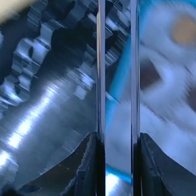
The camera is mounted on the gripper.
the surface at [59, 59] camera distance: 31 centimetres.
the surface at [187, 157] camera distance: 27 centimetres.
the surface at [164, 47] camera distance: 28 centimetres.
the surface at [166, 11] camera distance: 28 centimetres.
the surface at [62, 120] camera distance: 31 centimetres.
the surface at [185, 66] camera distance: 27 centimetres.
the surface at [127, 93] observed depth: 28 centimetres.
